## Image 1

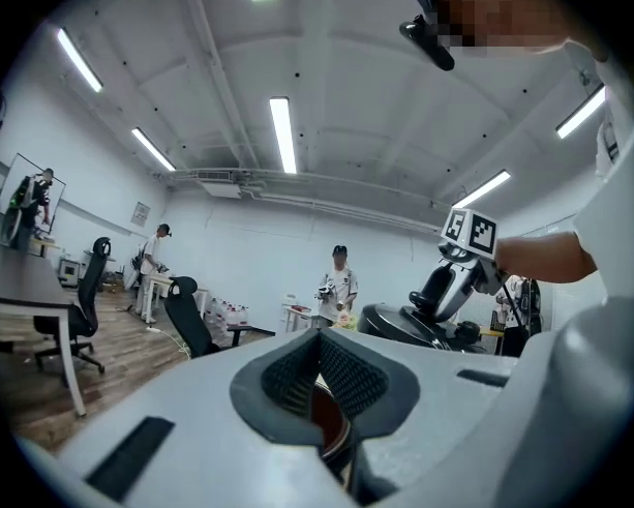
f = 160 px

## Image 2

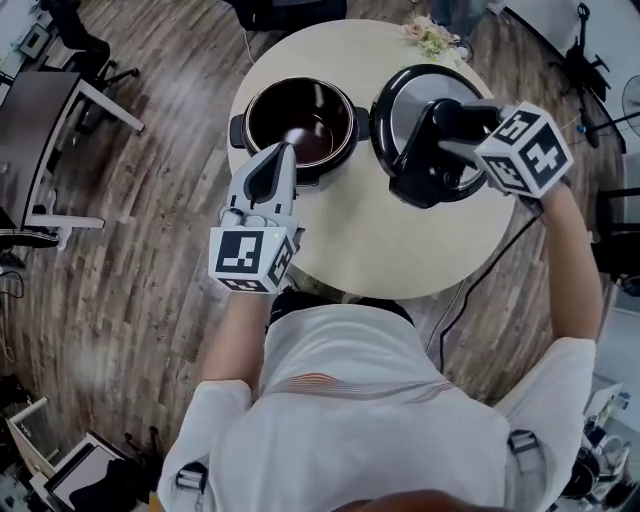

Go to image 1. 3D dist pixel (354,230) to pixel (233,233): 2.82 metres
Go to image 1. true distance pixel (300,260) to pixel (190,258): 2.70 metres
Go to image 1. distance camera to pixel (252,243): 3.33 metres
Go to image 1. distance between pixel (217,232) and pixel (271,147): 2.30 metres
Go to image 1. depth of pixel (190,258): 3.17 metres
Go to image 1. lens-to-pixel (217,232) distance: 3.36 metres
